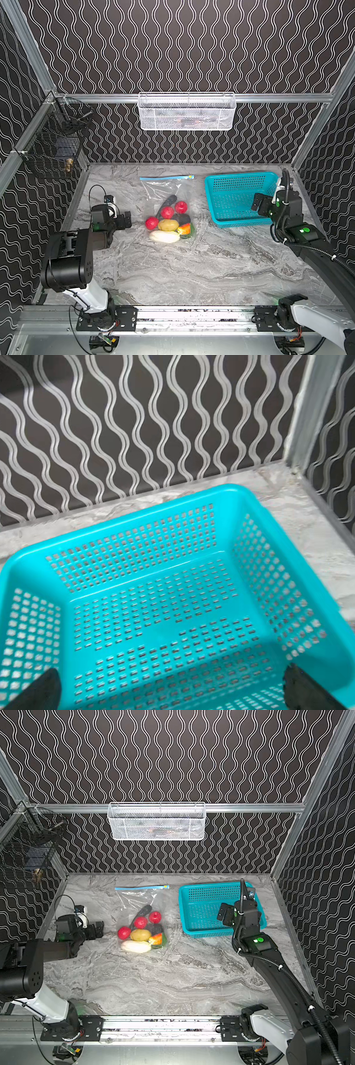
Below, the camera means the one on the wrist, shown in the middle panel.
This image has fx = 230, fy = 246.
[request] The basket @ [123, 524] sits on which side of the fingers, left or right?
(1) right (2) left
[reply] 2
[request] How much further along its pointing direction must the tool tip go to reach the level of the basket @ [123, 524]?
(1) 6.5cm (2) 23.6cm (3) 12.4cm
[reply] 2
